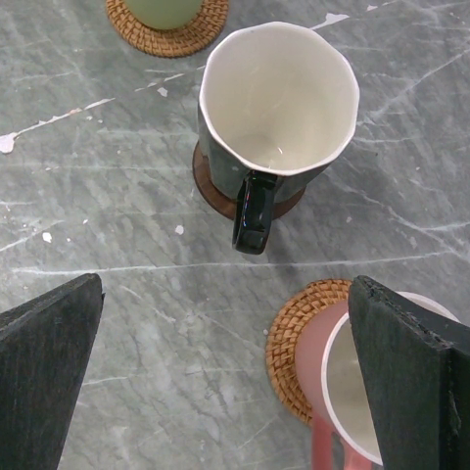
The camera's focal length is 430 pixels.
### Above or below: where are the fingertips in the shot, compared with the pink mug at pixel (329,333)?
Above.

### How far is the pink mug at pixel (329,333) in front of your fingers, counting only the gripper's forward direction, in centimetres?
Approximately 1.4 centimetres.

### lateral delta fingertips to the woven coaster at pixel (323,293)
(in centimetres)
6.7 centimetres to the right.

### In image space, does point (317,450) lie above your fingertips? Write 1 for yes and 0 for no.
0.

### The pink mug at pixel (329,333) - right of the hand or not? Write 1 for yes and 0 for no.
1

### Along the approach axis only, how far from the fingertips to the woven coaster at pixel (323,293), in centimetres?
Approximately 8.7 centimetres.

